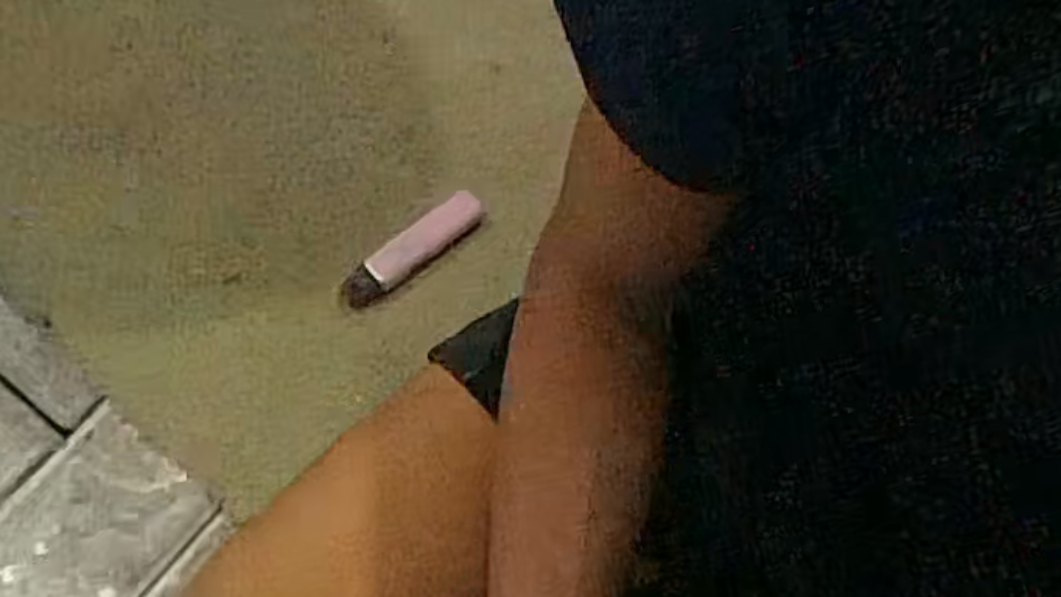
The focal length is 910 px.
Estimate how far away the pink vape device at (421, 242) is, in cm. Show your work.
Opposite edges: (342, 303), (479, 199)
Actual size ≈ 11.7 cm
Size in the image = √((479 - 342)² + (303 - 199)²) = 172 px
Distance from the camera = focal length × actual size / size in the image = 910 × 11.7 / 172 = 61.9 cm
